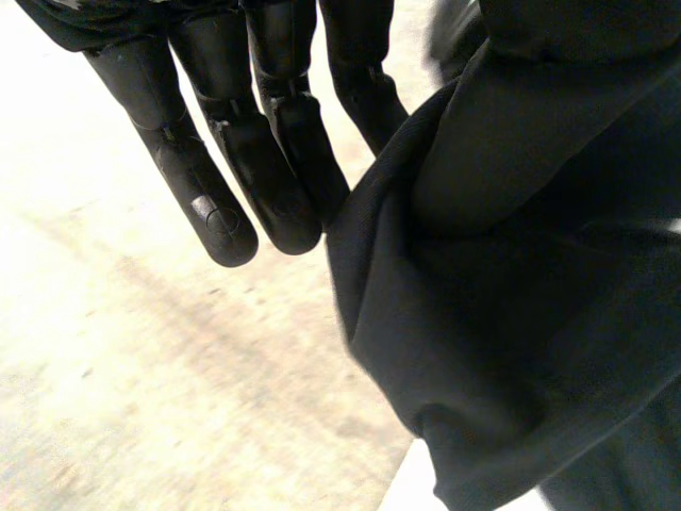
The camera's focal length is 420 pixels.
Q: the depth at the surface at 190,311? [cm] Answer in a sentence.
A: Seen from the camera, the surface at 190,311 lies at a depth of 68.7 cm.
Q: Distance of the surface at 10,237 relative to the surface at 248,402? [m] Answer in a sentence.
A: The 3D distance between the surface at 248,402 and the surface at 10,237 comes to 0.457 m.
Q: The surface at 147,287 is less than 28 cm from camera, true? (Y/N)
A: N
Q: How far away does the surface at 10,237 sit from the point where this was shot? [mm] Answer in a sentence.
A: The surface at 10,237 is at a depth of 651 mm.
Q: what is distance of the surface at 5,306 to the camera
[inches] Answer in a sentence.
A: The camera sees the surface at 5,306 at a depth of 24.4 in.
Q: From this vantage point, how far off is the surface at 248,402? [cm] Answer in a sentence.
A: Seen from the camera, the surface at 248,402 lies at a depth of 66.4 cm.
